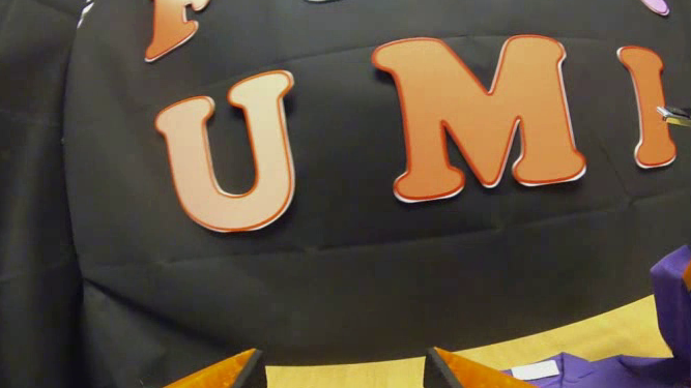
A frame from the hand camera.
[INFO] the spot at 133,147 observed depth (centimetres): 67
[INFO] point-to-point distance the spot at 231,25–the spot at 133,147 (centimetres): 40
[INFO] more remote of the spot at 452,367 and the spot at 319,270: spot at 319,270
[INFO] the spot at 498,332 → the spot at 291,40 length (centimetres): 85
